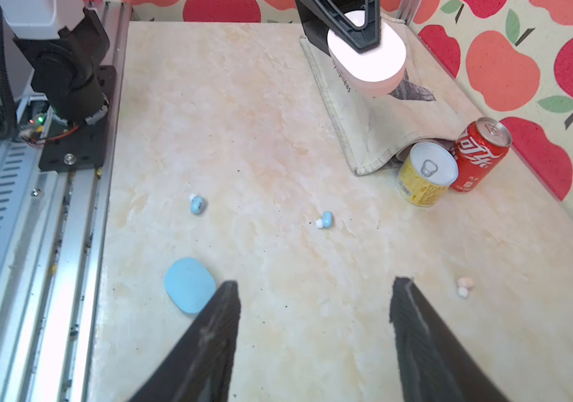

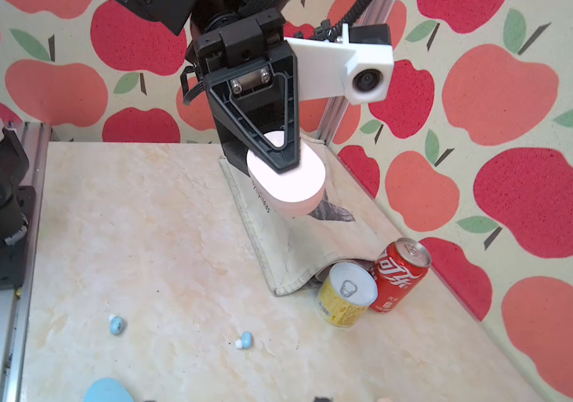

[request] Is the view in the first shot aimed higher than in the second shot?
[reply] No.
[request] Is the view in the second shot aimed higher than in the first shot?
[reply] Yes.
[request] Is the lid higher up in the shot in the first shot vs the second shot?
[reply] Yes.
